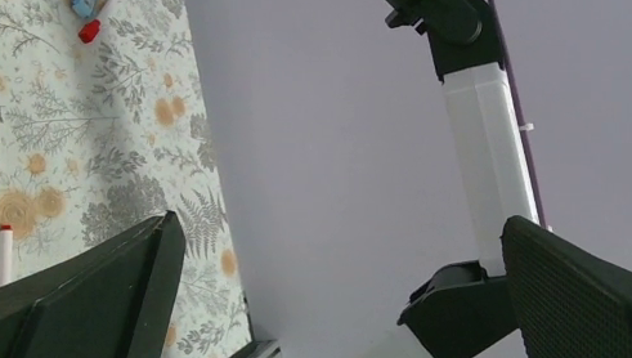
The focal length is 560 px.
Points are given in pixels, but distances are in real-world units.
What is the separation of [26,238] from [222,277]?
0.337m

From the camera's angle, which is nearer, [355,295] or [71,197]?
[71,197]

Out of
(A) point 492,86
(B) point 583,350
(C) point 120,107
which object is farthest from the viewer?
(C) point 120,107

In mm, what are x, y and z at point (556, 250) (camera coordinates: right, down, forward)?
(48, 14, 108)

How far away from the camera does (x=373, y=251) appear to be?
2.857ft

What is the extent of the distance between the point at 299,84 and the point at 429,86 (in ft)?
0.682

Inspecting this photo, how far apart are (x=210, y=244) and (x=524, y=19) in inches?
21.69

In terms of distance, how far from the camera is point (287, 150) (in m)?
0.901

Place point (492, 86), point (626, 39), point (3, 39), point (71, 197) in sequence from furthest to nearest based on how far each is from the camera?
point (626, 39), point (71, 197), point (3, 39), point (492, 86)

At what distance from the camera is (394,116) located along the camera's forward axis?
84.3cm

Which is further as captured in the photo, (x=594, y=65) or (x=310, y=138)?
(x=310, y=138)

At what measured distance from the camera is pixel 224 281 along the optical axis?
2.681 feet

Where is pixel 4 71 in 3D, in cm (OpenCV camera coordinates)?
(-29.0, -10.1, 52.5)

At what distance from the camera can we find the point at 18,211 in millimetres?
514

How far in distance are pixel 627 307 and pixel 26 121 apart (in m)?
0.566

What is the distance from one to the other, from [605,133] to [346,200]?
390 millimetres

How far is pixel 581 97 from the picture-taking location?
750mm

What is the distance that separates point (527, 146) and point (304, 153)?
1.547 feet

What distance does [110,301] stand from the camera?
0.106 metres

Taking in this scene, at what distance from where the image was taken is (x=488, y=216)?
0.465m

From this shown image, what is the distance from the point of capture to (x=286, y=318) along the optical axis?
0.926 meters

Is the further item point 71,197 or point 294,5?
point 294,5

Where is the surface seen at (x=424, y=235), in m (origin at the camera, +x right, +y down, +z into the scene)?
(0.166, 0.084, 0.843)
